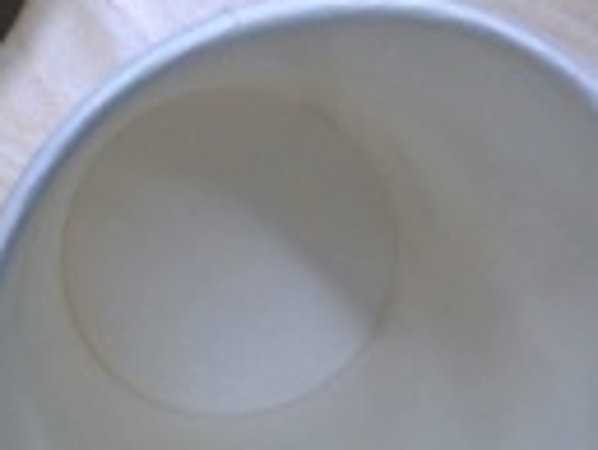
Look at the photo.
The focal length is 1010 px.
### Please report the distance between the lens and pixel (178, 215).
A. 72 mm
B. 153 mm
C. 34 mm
B. 153 mm

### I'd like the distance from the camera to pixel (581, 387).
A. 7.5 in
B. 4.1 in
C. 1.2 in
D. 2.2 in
B. 4.1 in

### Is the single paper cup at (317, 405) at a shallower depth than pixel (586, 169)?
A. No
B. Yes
A. No

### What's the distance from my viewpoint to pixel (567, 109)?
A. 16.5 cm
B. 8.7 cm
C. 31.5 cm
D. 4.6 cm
B. 8.7 cm

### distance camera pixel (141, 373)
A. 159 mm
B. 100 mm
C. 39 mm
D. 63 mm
A. 159 mm

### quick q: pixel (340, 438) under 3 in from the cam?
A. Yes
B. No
B. No

